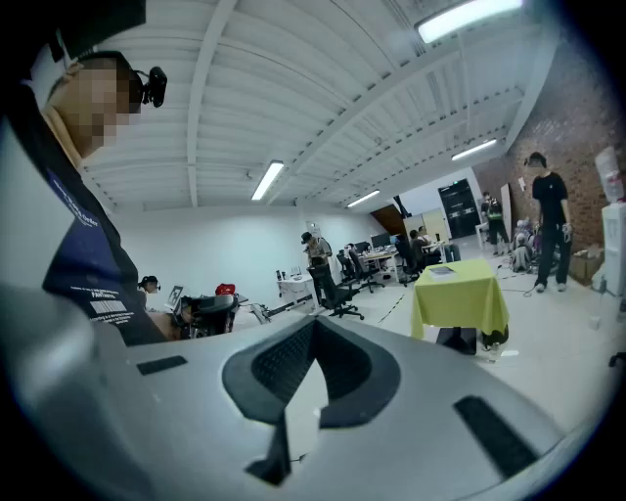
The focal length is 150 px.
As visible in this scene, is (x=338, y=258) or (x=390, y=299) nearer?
(x=390, y=299)

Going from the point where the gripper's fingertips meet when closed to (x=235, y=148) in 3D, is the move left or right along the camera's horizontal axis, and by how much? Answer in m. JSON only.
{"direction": "left", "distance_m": 1.155}

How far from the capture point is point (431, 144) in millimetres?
2372

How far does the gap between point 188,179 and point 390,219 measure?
7400 mm

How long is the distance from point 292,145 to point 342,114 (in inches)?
34.67

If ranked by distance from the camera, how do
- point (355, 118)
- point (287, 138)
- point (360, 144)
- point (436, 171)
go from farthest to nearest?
point (436, 171) → point (360, 144) → point (287, 138) → point (355, 118)

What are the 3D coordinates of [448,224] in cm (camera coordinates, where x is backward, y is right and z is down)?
(-625.6, 706.8, -109.4)

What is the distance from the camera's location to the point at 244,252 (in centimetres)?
305.7

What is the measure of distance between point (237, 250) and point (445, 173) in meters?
5.830

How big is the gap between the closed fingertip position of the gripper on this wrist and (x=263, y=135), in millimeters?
2347

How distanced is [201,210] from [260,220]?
136.7 cm

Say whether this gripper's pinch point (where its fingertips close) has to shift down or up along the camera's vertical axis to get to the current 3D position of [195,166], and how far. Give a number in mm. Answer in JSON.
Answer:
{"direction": "up", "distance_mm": 1167}

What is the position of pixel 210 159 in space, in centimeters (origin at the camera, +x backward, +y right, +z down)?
(-181.0, -160.1, -130.8)

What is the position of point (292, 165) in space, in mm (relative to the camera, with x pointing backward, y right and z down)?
(-2541, -412, -1472)

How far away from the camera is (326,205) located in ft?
15.802

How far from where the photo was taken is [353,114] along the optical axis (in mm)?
1458

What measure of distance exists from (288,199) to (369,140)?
8.558 ft

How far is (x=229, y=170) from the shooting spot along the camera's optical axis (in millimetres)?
2216

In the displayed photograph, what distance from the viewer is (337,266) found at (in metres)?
4.519

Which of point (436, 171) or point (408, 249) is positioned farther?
point (436, 171)

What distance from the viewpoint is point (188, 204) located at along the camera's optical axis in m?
2.466

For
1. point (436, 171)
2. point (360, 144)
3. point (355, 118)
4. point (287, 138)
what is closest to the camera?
point (355, 118)

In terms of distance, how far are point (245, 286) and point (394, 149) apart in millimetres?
4161

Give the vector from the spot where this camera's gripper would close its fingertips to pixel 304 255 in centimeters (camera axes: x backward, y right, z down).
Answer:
(-388.8, -27.7, 23.6)

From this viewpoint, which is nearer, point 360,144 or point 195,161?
point 195,161

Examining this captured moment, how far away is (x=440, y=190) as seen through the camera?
6.172m

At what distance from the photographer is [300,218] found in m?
4.089
